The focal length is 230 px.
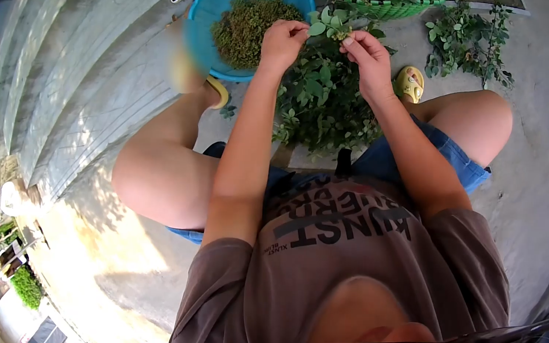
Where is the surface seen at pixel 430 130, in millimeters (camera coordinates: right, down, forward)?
(288, -80, 346)

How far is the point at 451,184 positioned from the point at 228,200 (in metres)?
0.339

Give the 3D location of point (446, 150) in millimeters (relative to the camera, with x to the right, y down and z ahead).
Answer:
(295, -40, 310)

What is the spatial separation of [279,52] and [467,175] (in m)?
0.378

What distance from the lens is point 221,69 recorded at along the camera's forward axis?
600mm

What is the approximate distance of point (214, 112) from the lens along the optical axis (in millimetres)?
830

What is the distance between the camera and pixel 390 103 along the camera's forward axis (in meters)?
0.307

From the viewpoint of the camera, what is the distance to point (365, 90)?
1.090ft

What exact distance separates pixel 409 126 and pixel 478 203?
3.180 feet

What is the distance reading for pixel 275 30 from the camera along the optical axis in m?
0.318

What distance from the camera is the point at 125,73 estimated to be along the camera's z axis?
719 mm

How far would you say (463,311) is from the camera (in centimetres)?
12.3

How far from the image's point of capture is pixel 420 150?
0.298 metres

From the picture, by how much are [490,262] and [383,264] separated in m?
0.136

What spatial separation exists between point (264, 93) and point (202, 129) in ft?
2.165

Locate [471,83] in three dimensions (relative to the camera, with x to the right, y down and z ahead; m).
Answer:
(0.775, -0.371, 0.604)

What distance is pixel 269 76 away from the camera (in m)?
0.318
